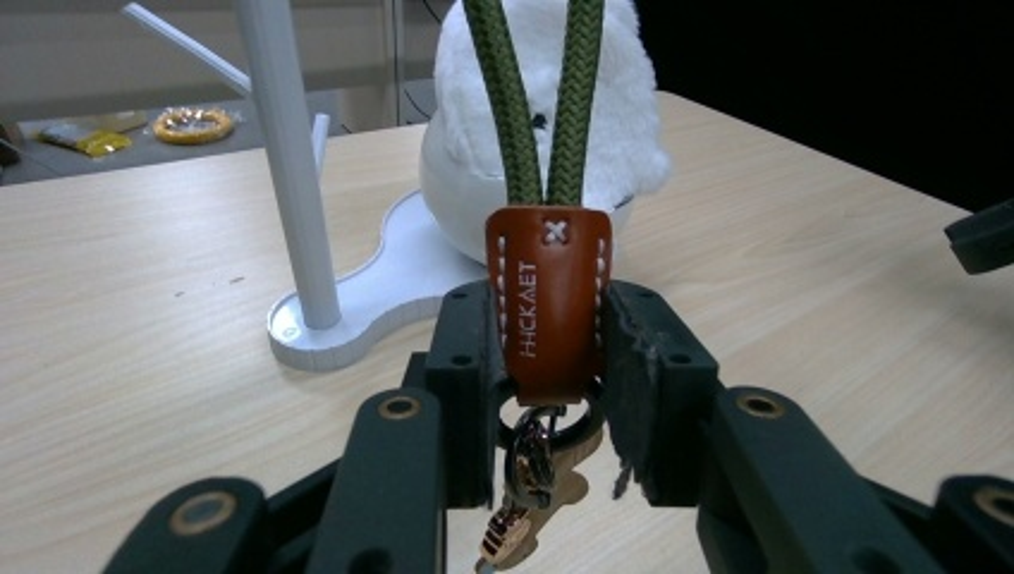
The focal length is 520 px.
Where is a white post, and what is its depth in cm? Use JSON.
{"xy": [300, 233], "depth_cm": 24.4}
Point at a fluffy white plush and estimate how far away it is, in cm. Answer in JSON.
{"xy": [627, 161], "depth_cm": 30.1}
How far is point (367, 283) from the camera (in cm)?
31.4
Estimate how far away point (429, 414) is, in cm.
6.7
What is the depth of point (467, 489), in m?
0.07
